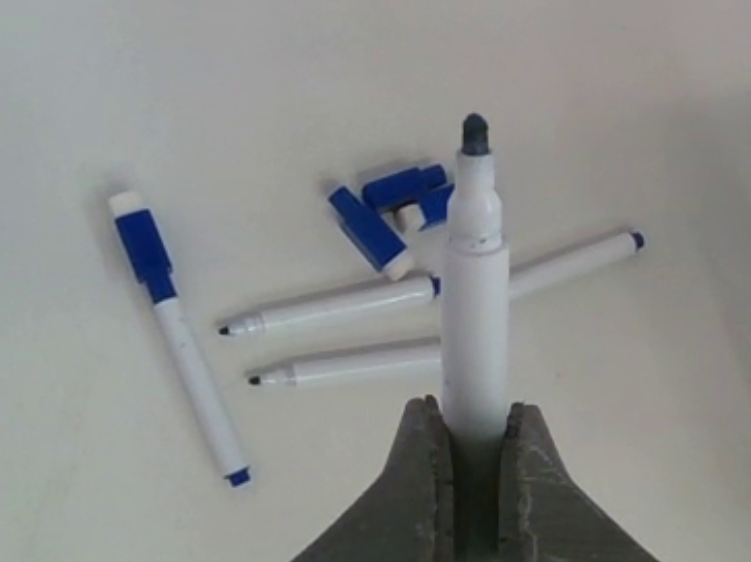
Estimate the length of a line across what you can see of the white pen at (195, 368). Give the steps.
Actual size ≈ 11.4 cm
Edge pixels: (121, 192), (243, 482)
Size in pixels = √((243 - 121)² + (482 - 192)²) = 315 px
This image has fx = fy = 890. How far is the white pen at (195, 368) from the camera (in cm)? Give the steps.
Depth = focal length × actual size / size in pixels = 890 × 11.4 / 315 = 32.2 cm
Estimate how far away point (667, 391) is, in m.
0.382
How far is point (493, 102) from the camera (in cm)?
38.2
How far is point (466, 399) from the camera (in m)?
0.122
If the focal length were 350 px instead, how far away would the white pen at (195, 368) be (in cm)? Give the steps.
Depth = focal length × actual size / size in pixels = 350 × 11.4 / 315 = 12.7 cm
